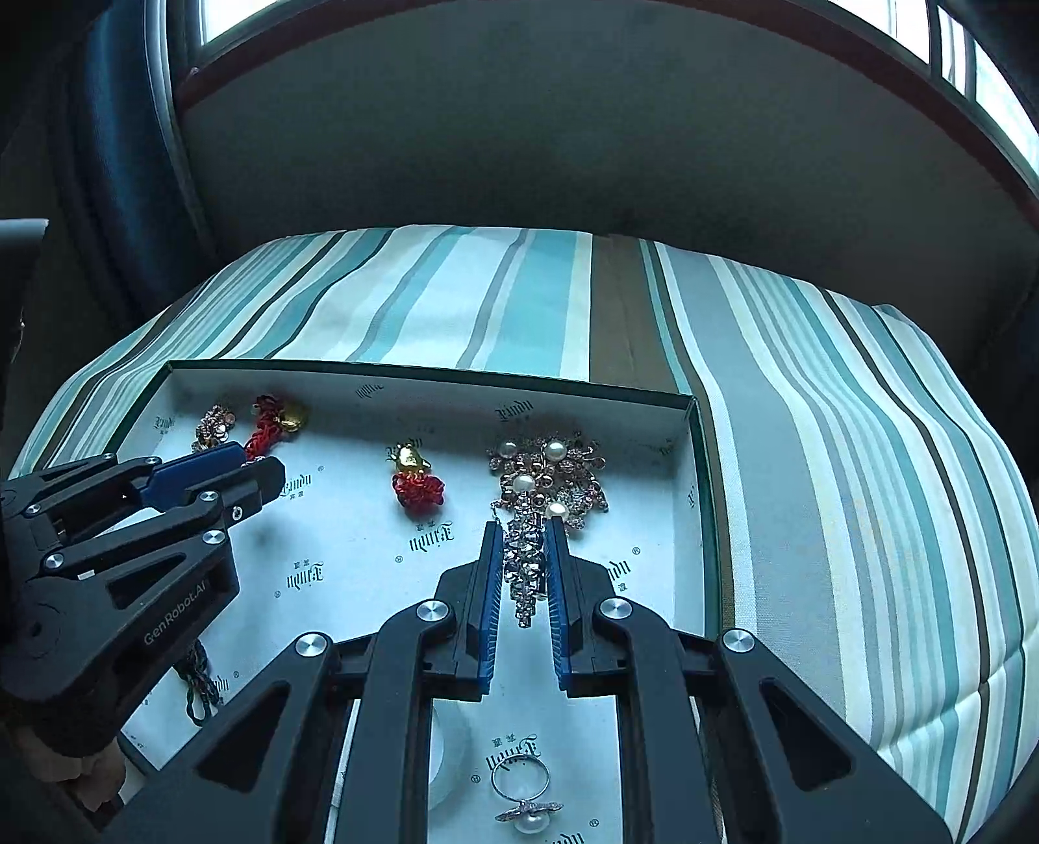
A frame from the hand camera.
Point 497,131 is 0.08 metres above the work surface.
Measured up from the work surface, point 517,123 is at 0.09 metres.
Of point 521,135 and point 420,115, point 420,115 is higher.
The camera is 0.15 metres above the work surface.
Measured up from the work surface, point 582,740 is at 0.00 metres.
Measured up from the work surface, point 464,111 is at 0.11 metres.
